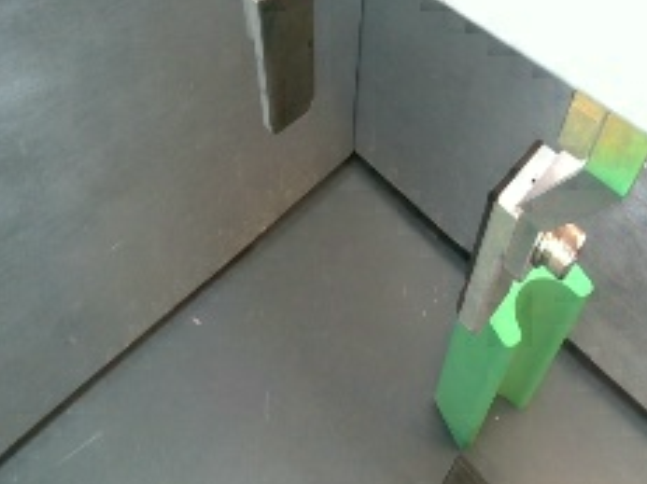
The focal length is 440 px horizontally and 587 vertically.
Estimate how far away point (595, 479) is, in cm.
27.8
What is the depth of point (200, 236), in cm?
33.7
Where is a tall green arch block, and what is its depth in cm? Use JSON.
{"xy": [477, 373], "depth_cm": 23.9}
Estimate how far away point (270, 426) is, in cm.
29.5
